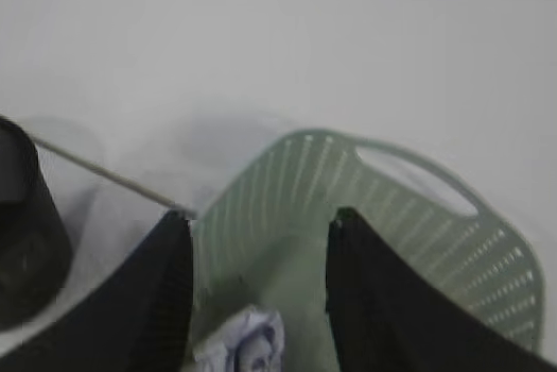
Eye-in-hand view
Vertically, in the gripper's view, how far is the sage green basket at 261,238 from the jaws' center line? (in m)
down 0.130 metres
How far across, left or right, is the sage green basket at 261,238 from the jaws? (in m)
right 0.005 metres
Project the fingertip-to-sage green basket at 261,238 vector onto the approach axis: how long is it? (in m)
~0.163 metres
